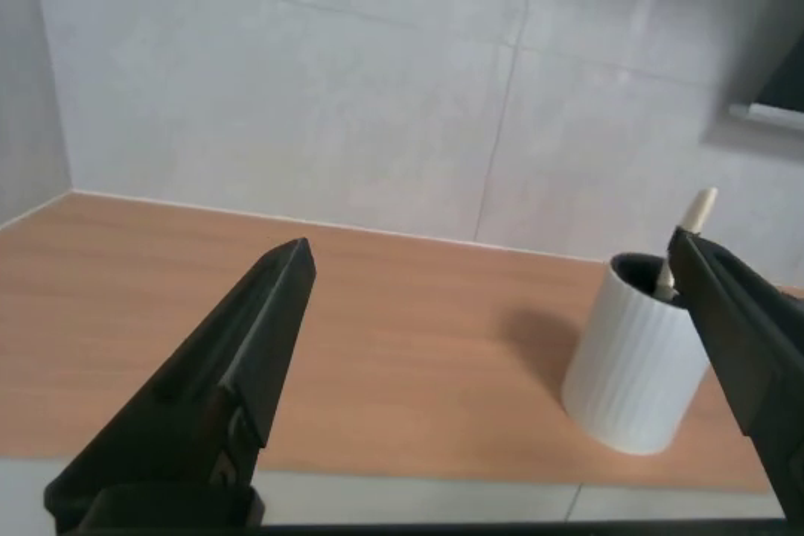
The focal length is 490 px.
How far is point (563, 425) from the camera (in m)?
0.580
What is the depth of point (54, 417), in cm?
45.6
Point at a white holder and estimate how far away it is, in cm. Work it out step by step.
Position in the image: (640, 359)
Opposite edges: (584, 333), (702, 378)
Span in the image = sqrt((702 - 584)^2 + (378 - 333)^2) = 126 px
Physical span: about 13.1 cm
Depth = focal length * physical span / span in the image = 490 * 13.1 / 126 = 50.9 cm
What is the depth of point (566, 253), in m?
1.082
